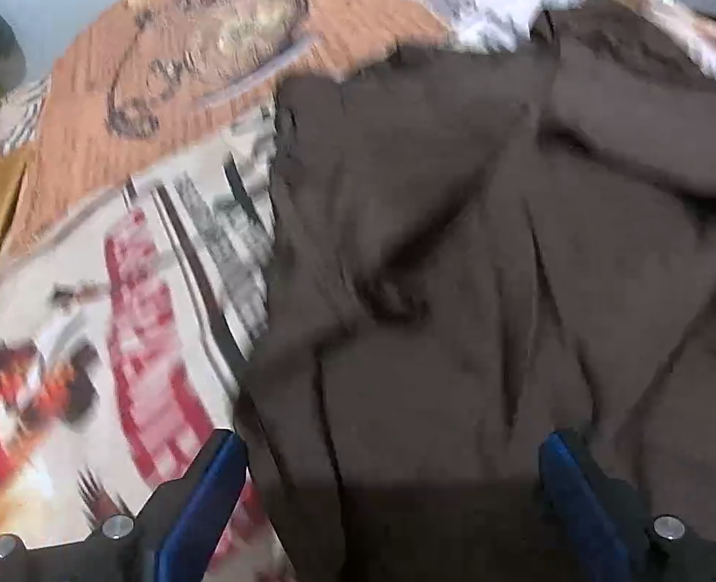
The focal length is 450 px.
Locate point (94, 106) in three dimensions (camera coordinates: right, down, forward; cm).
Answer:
(-27.1, -19.1, 37.3)

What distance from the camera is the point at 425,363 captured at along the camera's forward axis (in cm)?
12.9

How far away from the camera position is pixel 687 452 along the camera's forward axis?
3.79 inches

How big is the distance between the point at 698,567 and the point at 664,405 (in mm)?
68

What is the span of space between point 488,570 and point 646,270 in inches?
4.18

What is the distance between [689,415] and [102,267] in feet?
1.015

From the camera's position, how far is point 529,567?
93mm

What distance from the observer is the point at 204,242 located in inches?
9.10

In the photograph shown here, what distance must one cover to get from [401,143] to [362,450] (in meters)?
0.128

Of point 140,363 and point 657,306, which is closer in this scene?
point 657,306

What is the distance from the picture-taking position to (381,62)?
0.245 metres

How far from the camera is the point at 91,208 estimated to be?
1.008ft

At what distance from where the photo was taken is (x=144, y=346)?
0.178 m

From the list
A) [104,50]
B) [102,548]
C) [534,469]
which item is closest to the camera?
[102,548]

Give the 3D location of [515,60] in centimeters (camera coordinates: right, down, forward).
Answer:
(7.9, -12.2, 20.1)

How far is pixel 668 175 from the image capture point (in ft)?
0.458

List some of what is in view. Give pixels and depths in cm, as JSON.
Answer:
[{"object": "brown garment", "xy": [575, 286], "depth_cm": 12.9}, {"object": "orange printed sheet", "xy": [217, 59], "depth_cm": 36.1}]

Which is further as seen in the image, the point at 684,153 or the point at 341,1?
the point at 341,1
